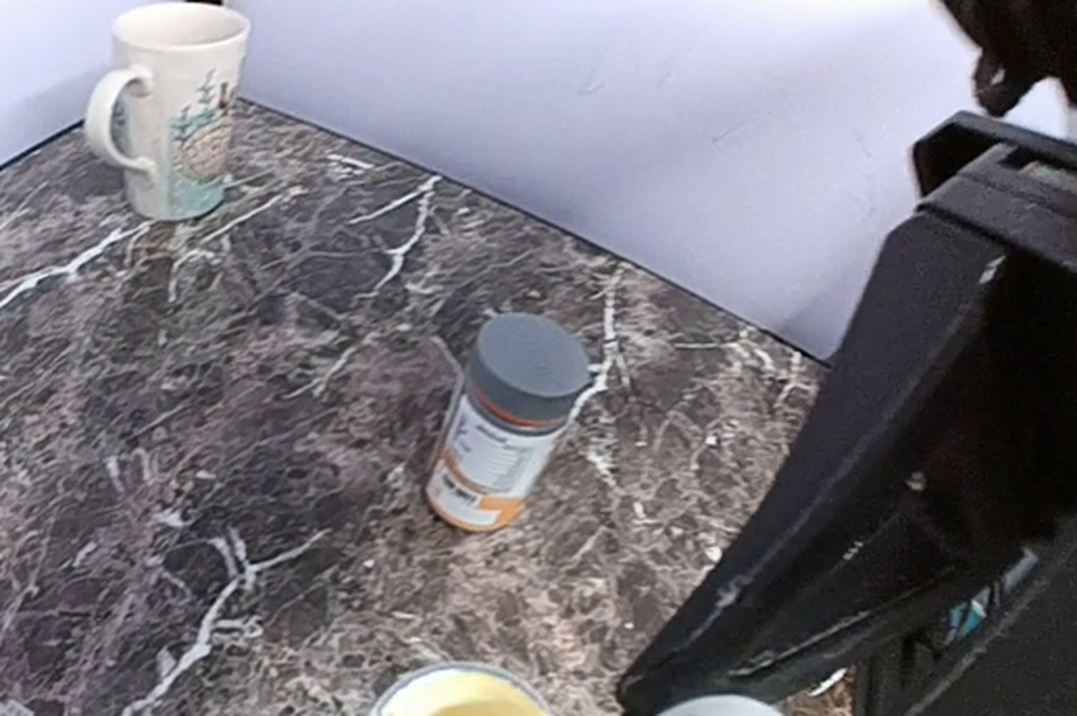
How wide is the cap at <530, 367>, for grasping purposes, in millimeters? My estimate is 49 mm.
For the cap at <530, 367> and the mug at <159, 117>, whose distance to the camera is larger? the mug
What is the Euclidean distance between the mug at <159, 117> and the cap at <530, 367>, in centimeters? It comes to 29.7 cm.
